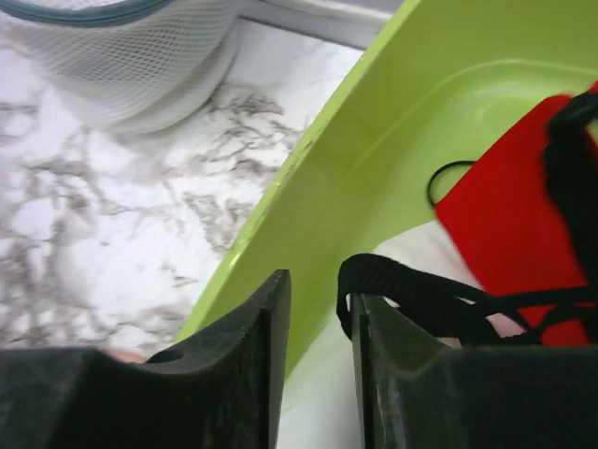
Prompt: What's the distance from my viewpoint to the bra at pixel (498, 234)?
Response: 0.201 m

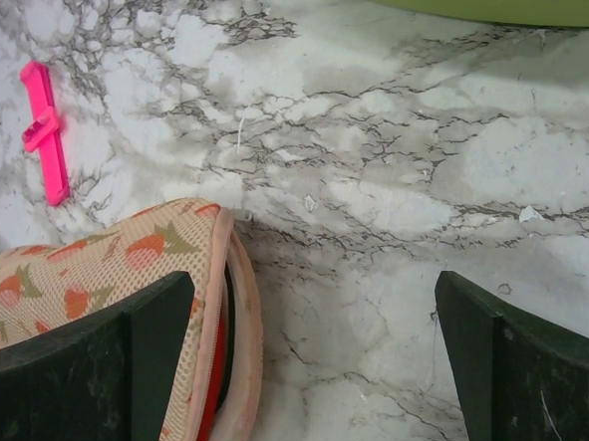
Prompt: What's the distance from my viewpoint to the red bra at pixel (215, 370)?
Response: 0.214 m

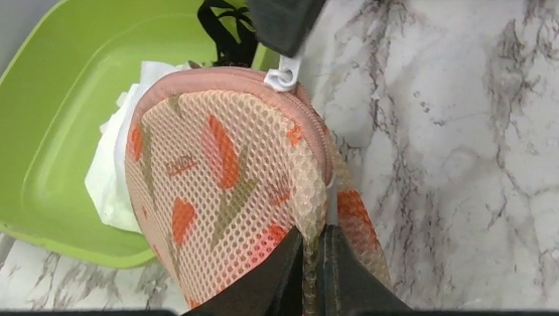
Prompt: What's the distance from my viewpoint to the small black-and-orange garment at pixel (225, 30)?
Response: 0.454 m

